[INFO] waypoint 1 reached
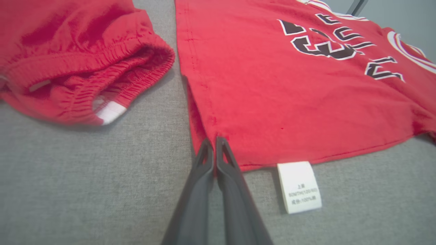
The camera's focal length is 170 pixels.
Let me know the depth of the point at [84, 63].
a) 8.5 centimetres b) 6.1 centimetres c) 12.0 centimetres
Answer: c)
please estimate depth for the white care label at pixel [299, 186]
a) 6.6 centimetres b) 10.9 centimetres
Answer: b)
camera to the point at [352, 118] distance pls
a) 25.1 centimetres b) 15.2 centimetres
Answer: b)
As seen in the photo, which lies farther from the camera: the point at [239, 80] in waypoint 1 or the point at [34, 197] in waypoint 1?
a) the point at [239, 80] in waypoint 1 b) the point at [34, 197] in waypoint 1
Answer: a)
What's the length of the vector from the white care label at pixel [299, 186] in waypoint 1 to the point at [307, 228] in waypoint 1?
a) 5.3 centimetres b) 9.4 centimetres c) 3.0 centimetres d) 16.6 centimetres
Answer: c)
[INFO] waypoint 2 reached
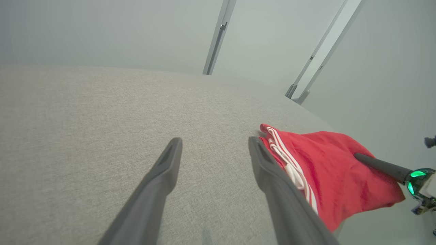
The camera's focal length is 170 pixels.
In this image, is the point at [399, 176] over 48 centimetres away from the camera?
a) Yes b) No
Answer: b)
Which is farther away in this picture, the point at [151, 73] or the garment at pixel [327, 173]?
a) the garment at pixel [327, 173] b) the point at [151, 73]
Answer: b)
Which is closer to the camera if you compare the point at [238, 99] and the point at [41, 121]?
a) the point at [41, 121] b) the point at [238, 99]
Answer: a)
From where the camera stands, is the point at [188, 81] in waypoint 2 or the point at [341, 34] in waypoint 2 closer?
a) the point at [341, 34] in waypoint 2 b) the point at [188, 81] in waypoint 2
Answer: b)
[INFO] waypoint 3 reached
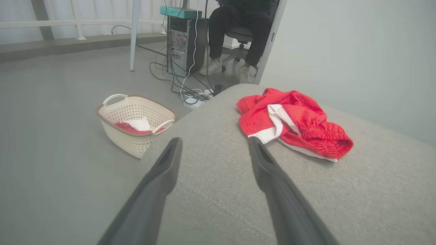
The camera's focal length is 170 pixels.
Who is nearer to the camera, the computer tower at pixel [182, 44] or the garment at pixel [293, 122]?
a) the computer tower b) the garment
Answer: b)
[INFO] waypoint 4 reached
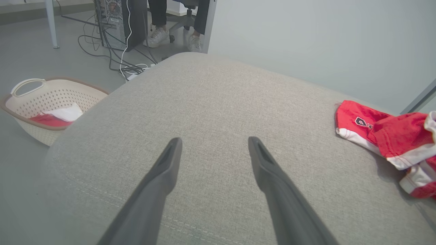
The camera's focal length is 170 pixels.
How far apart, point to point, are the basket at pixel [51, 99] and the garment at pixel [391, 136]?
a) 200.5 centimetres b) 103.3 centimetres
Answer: b)
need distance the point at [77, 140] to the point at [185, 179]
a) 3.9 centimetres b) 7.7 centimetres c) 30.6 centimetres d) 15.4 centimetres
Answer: d)
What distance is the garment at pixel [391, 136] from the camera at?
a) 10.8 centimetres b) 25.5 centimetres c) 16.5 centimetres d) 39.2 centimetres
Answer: b)
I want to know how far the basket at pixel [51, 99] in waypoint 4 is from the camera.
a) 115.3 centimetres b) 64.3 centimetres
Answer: b)
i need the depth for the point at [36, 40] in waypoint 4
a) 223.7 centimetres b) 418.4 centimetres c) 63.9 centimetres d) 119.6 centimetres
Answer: d)
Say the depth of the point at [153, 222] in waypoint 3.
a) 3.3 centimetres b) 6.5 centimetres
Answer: b)
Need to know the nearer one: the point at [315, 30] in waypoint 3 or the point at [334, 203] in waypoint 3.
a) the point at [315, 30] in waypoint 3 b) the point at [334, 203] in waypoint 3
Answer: b)
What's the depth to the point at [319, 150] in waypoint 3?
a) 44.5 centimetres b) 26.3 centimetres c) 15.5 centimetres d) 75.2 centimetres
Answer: b)
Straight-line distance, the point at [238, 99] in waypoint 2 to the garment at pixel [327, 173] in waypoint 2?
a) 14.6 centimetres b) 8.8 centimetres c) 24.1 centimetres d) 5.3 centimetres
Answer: c)
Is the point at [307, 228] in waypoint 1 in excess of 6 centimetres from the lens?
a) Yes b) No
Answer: a)
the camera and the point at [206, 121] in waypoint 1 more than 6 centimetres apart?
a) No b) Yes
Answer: b)
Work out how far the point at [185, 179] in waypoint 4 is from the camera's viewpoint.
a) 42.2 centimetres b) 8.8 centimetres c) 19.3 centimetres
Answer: c)
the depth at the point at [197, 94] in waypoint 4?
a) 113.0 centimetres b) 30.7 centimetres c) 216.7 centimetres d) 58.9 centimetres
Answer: b)
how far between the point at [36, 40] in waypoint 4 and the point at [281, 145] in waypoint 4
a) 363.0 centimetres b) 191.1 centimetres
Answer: b)
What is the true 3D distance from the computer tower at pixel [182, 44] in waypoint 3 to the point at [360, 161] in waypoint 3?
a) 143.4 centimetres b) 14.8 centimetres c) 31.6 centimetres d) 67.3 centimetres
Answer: a)
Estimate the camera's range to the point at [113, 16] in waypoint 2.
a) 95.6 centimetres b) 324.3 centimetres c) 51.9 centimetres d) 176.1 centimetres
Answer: c)
